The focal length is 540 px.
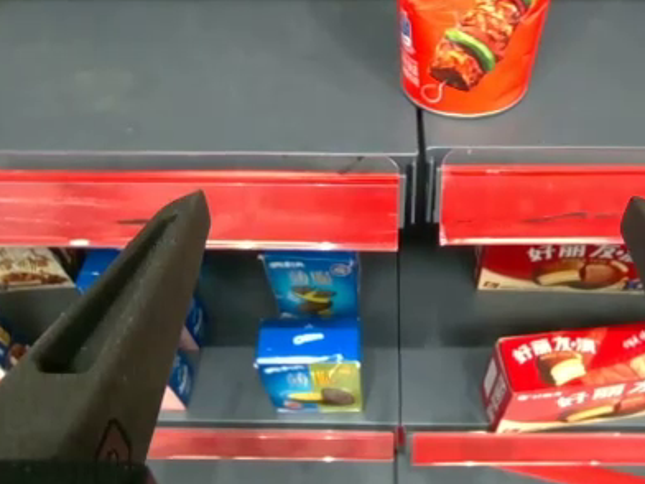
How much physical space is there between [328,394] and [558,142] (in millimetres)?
385

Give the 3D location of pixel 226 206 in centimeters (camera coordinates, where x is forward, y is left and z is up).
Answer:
(28.0, 4.8, 1.8)

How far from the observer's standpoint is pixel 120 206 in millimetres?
281

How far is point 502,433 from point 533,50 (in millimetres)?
442

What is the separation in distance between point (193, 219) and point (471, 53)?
0.636 ft

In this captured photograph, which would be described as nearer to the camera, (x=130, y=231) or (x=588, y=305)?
(x=130, y=231)

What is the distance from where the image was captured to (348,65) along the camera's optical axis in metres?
0.31

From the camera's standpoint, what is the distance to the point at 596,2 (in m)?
0.33

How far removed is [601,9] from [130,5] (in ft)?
1.00

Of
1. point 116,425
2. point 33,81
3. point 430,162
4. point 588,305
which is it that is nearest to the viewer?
point 116,425

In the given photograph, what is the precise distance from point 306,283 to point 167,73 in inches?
13.40

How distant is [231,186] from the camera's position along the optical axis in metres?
0.28

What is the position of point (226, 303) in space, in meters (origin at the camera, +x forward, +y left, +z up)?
(0.693, 0.119, -0.077)

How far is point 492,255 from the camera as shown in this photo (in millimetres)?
629

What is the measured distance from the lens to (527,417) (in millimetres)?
539

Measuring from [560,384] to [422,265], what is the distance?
259mm

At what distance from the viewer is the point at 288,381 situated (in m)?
0.55

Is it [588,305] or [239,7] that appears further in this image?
[588,305]

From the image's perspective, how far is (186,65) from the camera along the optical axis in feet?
1.04

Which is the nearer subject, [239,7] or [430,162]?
[430,162]

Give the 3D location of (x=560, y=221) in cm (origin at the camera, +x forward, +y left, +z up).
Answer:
(26.9, -12.5, 1.1)

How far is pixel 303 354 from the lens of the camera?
52.0cm

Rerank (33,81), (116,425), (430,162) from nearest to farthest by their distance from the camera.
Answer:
(116,425)
(430,162)
(33,81)
